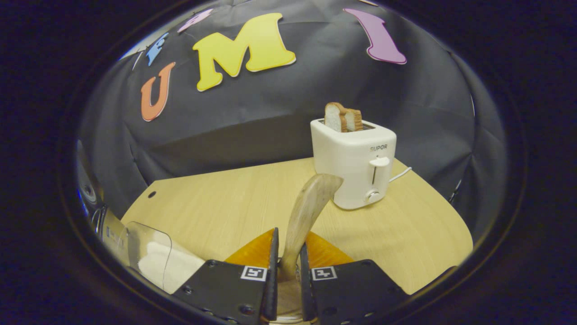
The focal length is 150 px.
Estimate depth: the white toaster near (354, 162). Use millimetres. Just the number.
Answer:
214
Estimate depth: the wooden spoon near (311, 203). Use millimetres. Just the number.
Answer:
101
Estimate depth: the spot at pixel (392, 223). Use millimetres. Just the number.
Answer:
205
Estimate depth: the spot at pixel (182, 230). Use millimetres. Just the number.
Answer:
259
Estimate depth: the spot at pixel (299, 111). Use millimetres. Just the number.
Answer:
389
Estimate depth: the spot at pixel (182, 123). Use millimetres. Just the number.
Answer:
443
